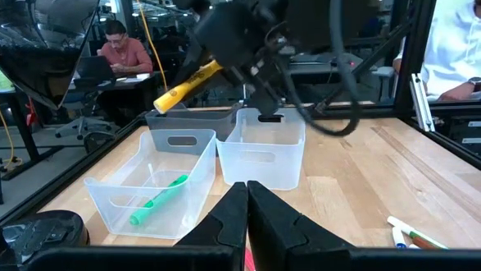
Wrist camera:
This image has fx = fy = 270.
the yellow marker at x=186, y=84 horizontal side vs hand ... left
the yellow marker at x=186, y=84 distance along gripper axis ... 25 centimetres
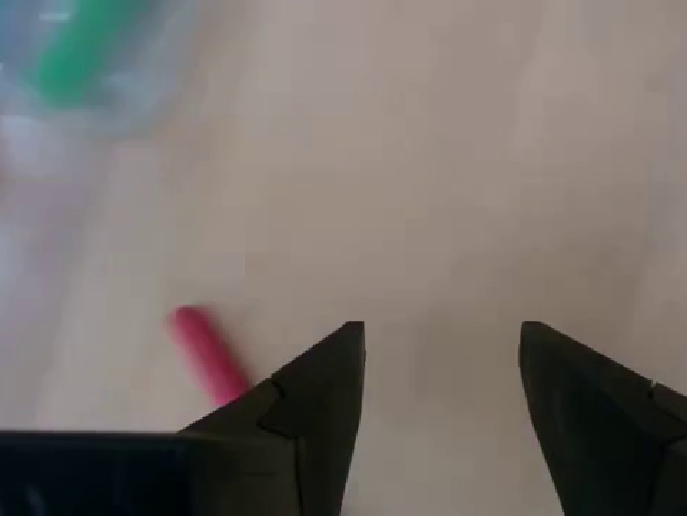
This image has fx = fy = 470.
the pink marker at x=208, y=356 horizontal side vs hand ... left
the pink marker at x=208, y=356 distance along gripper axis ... 4 centimetres
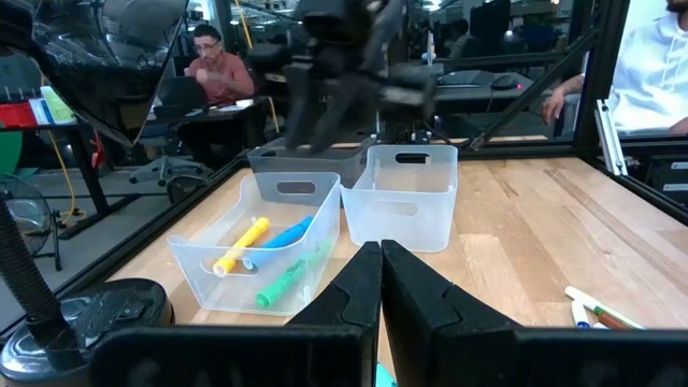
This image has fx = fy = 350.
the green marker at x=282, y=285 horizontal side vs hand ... left
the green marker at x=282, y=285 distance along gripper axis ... 18 centimetres
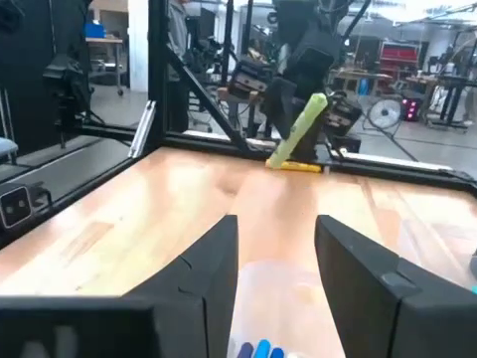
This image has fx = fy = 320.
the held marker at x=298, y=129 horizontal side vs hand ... right
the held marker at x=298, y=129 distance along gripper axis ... 30 centimetres
